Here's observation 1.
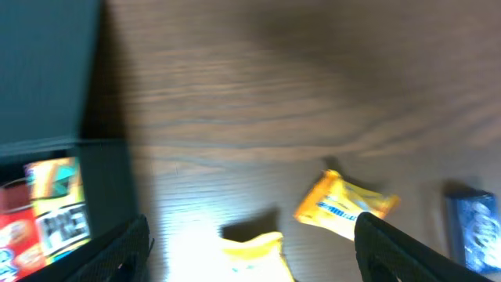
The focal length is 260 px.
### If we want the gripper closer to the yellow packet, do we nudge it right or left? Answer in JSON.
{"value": "right"}

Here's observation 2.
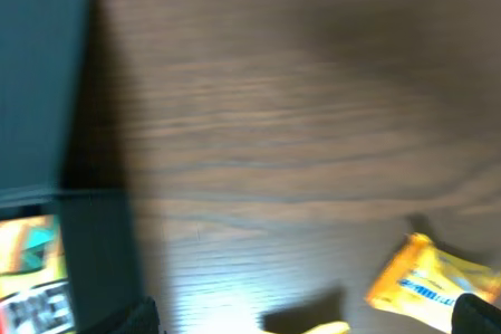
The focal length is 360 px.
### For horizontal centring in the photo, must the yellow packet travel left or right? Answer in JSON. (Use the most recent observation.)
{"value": "left"}

